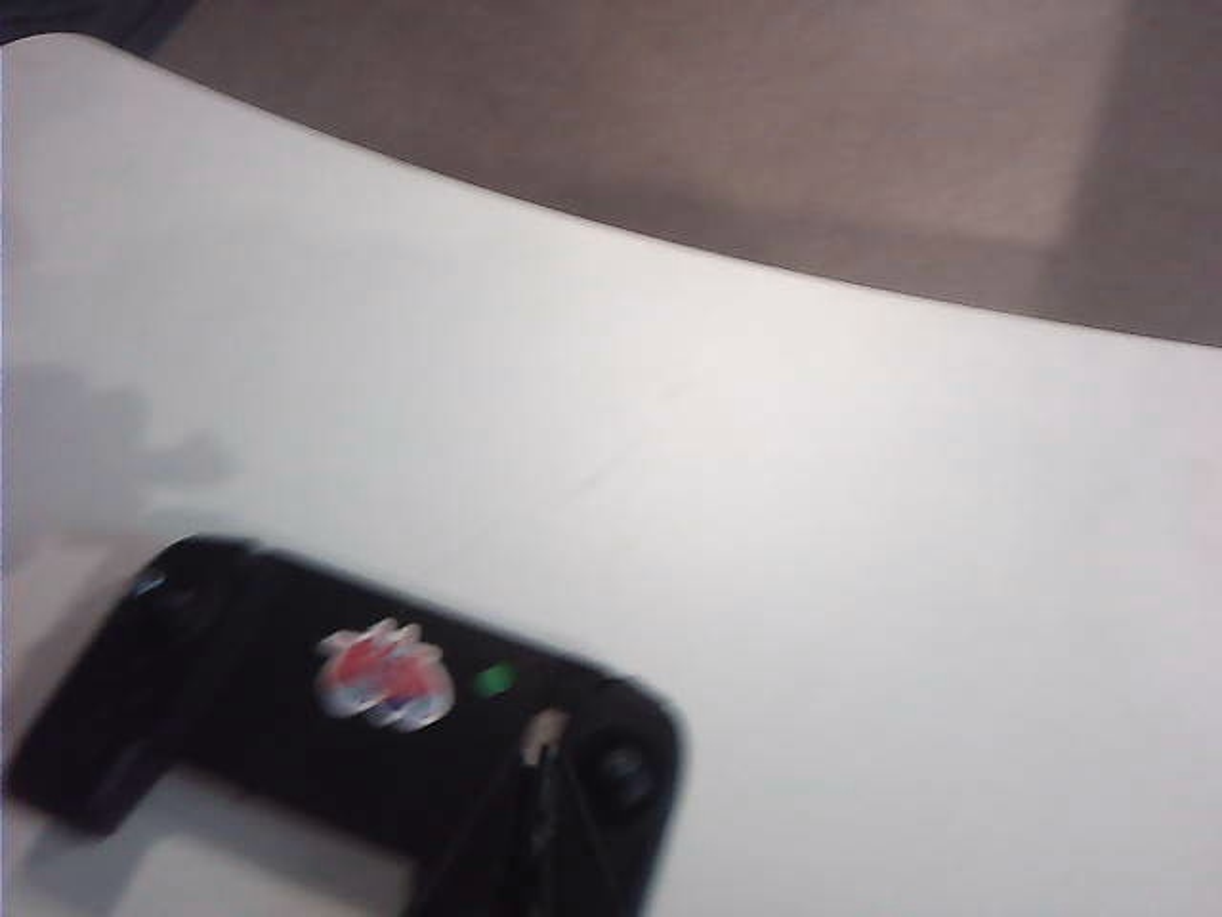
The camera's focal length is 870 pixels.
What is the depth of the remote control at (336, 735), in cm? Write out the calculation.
Actual size: about 20.6 cm
Edge pixels: (79, 661), (662, 830)
Size in the image = sqrt((662 - 79)^2 + (830 - 661)^2) = 607 px
Depth = focal length * actual size / size in the image = 870 * 20.6 / 607 = 29.5 cm
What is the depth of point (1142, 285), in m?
1.167
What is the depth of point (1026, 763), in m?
0.314
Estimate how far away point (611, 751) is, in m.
0.281
